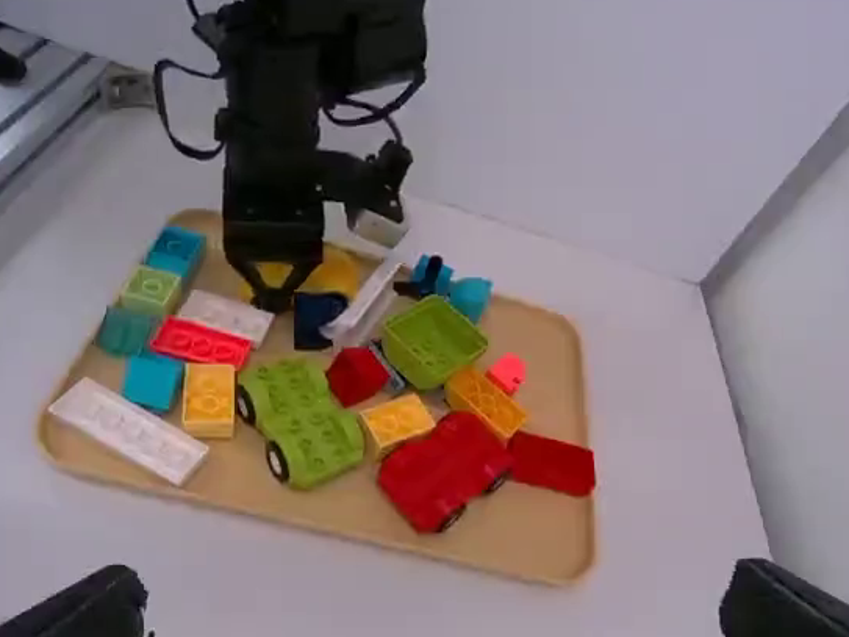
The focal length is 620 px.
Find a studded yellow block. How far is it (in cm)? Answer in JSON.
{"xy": [207, 404], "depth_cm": 40.6}
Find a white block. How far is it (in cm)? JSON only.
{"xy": [89, 407], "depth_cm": 39.0}
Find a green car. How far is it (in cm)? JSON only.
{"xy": [315, 435], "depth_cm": 41.2}
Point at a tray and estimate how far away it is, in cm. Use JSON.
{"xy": [523, 532], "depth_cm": 43.7}
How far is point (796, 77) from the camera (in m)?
0.54
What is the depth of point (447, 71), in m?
0.57
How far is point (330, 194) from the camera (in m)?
0.43
